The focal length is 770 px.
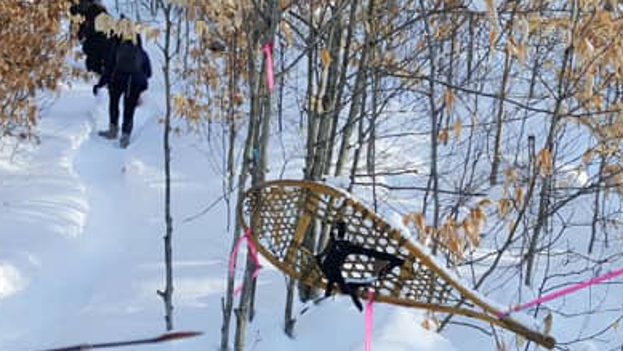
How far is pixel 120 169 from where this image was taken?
8.16 meters

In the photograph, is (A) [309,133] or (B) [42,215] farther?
(B) [42,215]

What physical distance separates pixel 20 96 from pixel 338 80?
5099 millimetres

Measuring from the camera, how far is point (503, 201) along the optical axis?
152 inches

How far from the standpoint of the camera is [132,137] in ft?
30.4

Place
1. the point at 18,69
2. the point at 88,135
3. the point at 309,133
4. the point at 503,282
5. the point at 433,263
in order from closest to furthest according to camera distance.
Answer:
the point at 433,263 < the point at 309,133 < the point at 503,282 < the point at 18,69 < the point at 88,135

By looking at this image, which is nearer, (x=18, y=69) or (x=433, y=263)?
(x=433, y=263)

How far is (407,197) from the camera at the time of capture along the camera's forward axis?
6406 millimetres

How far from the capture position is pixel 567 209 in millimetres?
6527

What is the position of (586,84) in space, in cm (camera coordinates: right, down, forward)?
(132, -44, 354)

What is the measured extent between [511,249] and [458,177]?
1.20 metres

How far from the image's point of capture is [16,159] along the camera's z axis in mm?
7956

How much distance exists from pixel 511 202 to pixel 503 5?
1057 mm

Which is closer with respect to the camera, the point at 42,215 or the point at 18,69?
the point at 42,215

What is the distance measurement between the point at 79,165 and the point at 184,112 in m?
1.20

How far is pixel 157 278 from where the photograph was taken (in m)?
5.02

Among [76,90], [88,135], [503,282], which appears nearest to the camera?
[503,282]

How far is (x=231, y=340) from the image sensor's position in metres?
3.87

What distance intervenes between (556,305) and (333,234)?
6.97ft

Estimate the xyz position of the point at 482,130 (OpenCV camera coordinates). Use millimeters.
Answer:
(1433, -374, 6279)

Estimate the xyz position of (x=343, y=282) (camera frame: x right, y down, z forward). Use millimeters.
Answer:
(102, 332, 2381)

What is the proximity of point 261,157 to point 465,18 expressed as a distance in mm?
2052

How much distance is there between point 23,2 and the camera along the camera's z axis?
7138 millimetres
